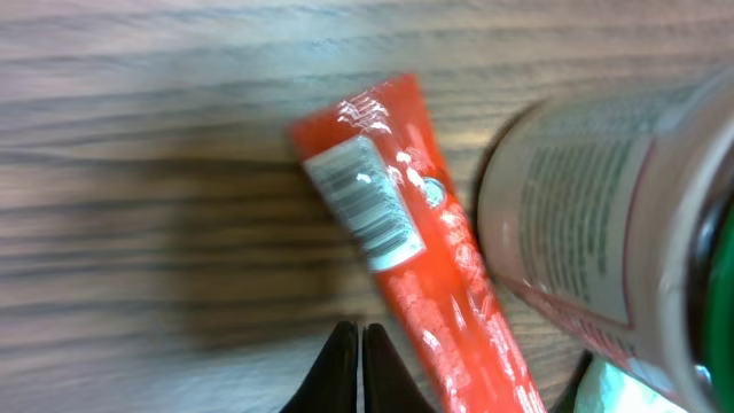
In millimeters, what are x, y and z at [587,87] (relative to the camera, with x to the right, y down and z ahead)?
(70, -37, 116)

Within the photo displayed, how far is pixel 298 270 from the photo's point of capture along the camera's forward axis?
4.07 inches

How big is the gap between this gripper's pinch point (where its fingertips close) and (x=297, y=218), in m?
0.036

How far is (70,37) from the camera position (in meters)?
0.083

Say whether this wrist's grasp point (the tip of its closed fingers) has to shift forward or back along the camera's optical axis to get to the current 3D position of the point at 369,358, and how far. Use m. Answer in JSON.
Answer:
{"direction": "back", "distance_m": 0.023}

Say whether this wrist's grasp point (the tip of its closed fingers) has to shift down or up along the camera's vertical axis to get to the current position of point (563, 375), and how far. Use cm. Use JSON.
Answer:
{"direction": "down", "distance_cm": 2.6}

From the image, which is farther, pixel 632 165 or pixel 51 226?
pixel 51 226

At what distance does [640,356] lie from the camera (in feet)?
0.210

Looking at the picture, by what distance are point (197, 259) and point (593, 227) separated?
90 mm

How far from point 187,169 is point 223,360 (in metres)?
0.053

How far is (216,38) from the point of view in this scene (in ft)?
0.296

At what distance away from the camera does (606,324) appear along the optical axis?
0.068 metres

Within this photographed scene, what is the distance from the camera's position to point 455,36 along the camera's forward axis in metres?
0.104

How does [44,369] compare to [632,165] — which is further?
[44,369]

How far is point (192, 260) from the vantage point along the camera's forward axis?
97mm

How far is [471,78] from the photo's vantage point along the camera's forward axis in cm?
10.7

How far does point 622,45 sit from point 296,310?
129mm

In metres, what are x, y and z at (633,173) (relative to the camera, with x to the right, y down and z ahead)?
(0.045, -0.005, 0.062)

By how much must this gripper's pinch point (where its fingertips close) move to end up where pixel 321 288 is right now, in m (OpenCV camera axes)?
(-0.012, -0.011, 0.011)

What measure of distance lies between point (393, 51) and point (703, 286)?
0.082m

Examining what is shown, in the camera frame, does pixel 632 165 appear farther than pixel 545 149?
No

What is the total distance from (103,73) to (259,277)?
6.2cm

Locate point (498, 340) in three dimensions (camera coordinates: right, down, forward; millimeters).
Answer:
(39, 39, 108)

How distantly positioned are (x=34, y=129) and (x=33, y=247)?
2.8 cm

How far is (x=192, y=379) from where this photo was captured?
10.1cm
